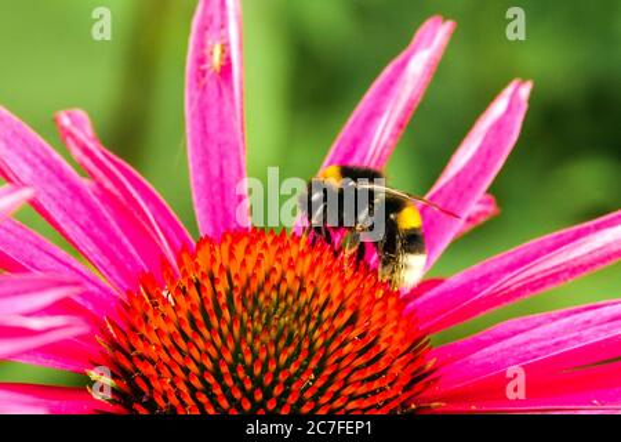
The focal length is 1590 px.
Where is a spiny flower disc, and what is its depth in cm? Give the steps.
Position in the image: (265, 333)
Edges: (105, 333), (425, 339)
Size in pixels = √((425 - 105)² + (339 - 333)²) = 320 px
Actual size ≈ 3.3 cm
Distance from the camera = focal length × actual size / size in pixels = 1590 × 3.3 / 320 = 16.4 cm
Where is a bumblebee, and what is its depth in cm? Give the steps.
Position in the image: (369, 220)
Edges: (312, 178), (424, 264)
Size in pixels = √((424 - 312)² + (264 - 178)²) = 141 px
Actual size ≈ 1.5 cm
Distance from the camera = focal length × actual size / size in pixels = 1590 × 1.5 / 141 = 16.9 cm
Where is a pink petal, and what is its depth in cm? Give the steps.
Position in the image: (474, 167)
Edges: (427, 267), (527, 82)
Size in pixels = √((527 - 427)² + (267 - 82)²) = 210 px
Actual size ≈ 2.4 cm
Distance from the camera = focal length × actual size / size in pixels = 1590 × 2.4 / 210 = 18.2 cm
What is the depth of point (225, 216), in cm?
18.2
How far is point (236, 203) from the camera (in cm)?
18.3
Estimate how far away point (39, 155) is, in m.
0.166
